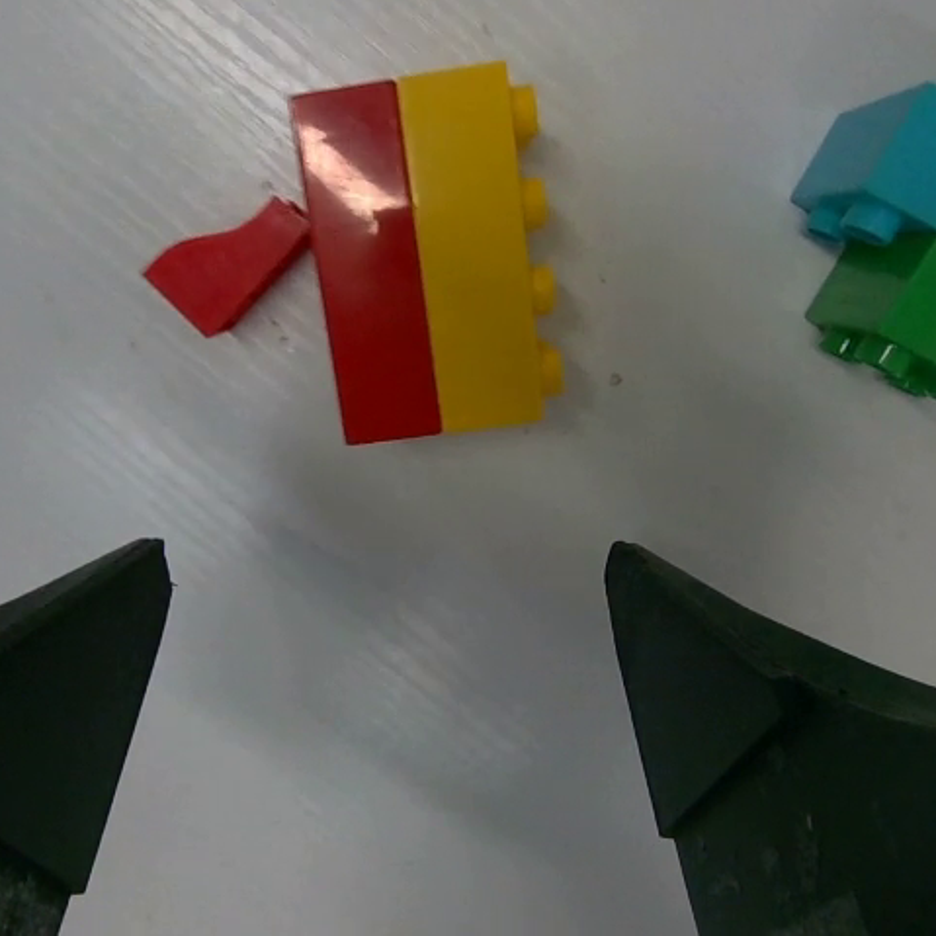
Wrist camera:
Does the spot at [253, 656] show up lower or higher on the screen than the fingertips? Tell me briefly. The spot at [253, 656] is lower in the image.
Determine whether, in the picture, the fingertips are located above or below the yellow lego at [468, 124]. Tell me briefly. In the picture, the fingertips are below the yellow lego at [468, 124].
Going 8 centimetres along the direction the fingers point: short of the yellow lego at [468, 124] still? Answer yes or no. no
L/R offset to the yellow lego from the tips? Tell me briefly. Best guess: 1.5 centimetres right.
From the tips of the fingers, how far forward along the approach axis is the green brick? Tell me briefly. Approx. 2.6 centimetres.
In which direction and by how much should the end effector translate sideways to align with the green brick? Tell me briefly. From here, 9.6 centimetres right.
